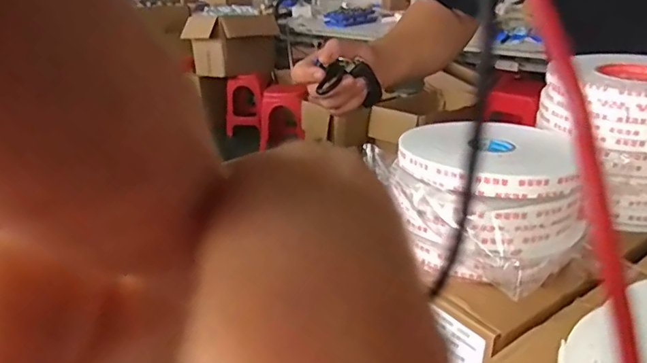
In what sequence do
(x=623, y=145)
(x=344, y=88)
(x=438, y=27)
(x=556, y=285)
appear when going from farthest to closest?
1. (x=438, y=27)
2. (x=344, y=88)
3. (x=623, y=145)
4. (x=556, y=285)

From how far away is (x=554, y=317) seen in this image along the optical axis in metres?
0.419

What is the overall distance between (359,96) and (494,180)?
257mm

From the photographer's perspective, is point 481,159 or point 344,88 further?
point 344,88

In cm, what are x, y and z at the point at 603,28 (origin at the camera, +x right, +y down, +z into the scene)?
(38.6, -21.1, 70.0)

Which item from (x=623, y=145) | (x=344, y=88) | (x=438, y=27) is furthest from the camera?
(x=438, y=27)

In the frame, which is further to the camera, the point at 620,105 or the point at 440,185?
the point at 620,105

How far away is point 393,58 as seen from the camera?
2.285 feet

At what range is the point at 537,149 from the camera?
0.473 m

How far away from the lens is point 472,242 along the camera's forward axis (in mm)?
426

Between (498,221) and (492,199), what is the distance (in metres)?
0.020

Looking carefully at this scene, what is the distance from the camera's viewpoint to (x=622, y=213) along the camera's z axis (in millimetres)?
516

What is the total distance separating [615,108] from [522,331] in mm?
242

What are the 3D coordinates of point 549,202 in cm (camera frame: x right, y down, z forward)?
(18.5, 1.8, 41.6)

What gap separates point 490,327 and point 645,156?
253mm

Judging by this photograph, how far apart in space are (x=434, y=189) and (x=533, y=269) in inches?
4.50

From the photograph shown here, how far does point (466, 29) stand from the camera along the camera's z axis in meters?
0.807

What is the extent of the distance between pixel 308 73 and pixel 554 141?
0.273m

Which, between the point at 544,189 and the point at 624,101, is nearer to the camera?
the point at 544,189

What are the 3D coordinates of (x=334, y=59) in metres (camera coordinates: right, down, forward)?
(0.013, -0.144, 0.596)

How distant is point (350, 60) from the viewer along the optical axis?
603 mm

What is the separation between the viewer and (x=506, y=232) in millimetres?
419

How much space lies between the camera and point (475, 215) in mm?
419
